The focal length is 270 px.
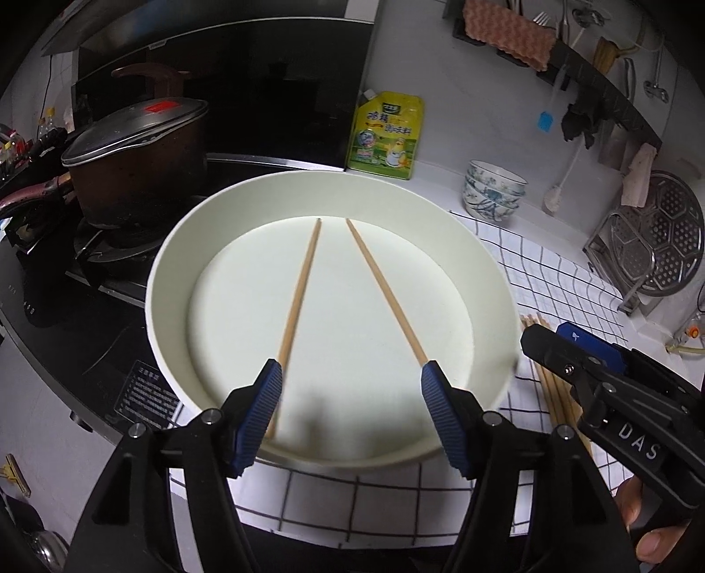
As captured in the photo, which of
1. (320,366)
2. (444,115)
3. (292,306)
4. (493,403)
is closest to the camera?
(493,403)

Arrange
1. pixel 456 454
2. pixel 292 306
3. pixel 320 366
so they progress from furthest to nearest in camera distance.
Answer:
pixel 292 306
pixel 320 366
pixel 456 454

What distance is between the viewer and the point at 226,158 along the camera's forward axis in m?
0.465

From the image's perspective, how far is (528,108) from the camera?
0.358m

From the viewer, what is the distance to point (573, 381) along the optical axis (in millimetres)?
93

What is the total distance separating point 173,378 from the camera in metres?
0.109

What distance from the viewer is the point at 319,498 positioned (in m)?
0.146

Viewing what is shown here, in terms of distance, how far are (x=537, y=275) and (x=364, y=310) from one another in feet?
1.114

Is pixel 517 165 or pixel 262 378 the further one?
pixel 517 165

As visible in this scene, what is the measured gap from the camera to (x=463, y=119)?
0.419 metres

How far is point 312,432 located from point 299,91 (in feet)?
1.608

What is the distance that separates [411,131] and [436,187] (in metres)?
0.130

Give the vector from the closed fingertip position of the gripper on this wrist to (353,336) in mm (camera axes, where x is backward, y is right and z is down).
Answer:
(-87, 1, -2)

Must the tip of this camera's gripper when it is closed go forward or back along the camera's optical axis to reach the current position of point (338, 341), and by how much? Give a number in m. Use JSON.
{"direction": "forward", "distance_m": 0.081}

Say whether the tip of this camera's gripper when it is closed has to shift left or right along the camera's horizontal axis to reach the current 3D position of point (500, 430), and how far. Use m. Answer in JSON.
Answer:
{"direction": "right", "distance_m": 0.046}

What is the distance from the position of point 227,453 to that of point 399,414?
142mm

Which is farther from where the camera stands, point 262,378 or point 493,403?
point 493,403

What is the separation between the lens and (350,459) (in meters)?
0.154

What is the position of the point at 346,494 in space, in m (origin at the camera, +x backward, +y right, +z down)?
(-0.152, -0.004, 0.139)

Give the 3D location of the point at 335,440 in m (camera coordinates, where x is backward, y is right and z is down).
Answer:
(-0.161, -0.011, 0.096)

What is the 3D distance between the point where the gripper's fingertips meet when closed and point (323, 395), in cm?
6.5

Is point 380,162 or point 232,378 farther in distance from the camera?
point 380,162

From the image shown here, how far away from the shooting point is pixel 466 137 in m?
0.444

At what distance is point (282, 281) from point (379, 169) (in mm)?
361

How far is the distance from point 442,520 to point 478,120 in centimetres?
61.2

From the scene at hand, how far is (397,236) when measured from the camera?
31.7 centimetres

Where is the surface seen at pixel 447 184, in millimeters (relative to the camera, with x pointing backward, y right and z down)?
(-518, 204, -237)
